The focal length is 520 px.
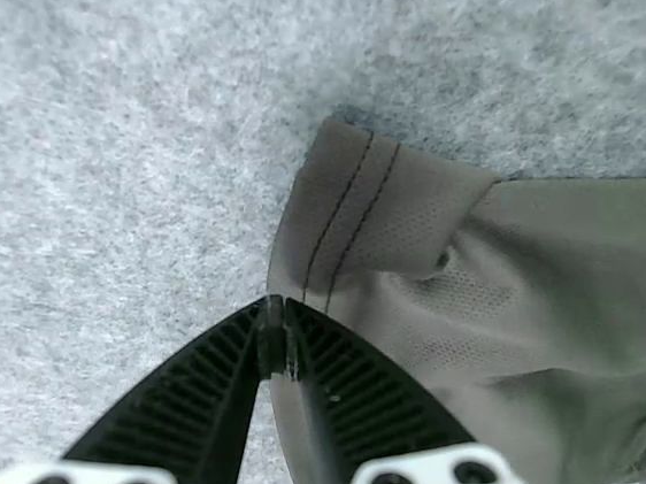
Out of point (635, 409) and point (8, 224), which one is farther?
point (635, 409)

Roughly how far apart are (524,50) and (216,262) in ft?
0.316

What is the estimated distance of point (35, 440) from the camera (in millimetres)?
204

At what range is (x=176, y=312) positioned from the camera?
0.163 m

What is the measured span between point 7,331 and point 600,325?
0.586 feet

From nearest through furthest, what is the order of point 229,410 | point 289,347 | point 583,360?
point 229,410 < point 289,347 < point 583,360

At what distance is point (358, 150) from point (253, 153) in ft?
0.085

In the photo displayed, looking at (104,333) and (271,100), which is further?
(104,333)

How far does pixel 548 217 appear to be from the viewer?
0.138 metres

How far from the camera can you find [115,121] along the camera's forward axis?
0.392 feet

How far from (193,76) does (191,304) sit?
74mm

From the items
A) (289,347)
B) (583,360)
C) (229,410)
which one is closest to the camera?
(229,410)

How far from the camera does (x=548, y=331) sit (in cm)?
14.8

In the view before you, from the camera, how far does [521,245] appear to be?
141mm

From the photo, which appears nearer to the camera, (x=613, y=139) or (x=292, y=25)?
(x=292, y=25)

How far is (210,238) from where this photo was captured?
0.475ft

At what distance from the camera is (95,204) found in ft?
0.440

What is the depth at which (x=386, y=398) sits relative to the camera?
0.306 ft

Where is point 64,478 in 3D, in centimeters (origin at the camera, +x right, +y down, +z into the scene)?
(-3.6, 3.3, 7.3)

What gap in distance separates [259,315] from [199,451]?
42mm

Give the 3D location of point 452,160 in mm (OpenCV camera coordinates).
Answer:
(32, -20, 129)

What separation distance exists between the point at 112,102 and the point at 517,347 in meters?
0.126

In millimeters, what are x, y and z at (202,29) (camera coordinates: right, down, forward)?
(-25, -45, 108)
